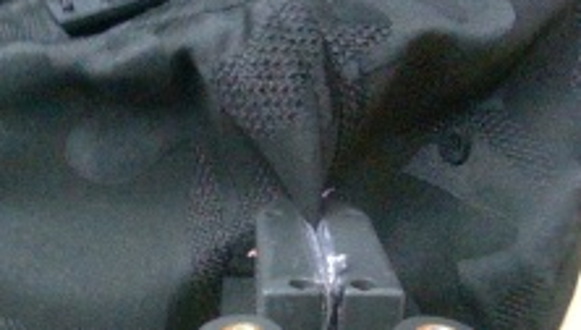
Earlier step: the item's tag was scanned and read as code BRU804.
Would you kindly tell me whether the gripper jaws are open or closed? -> Closed, pinching the material
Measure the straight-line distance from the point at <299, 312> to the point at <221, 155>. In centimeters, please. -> 5.2
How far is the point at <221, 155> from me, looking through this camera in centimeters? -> 12.5
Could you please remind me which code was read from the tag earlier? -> The code read from the tag was BRU804.
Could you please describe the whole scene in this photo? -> A close-up shows dark fabric with patches of textured pattern filling most of the view. At the bottom centre, a pair of dark gripper jaws pinches a fold of the fabric, with round metallic-looking parts partly visible at the lower edge. The image is somewhat blurry.
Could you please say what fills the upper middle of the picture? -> Dark patterned fabric
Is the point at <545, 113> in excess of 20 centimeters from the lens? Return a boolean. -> False
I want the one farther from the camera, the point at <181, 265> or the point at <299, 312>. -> point at <181, 265>
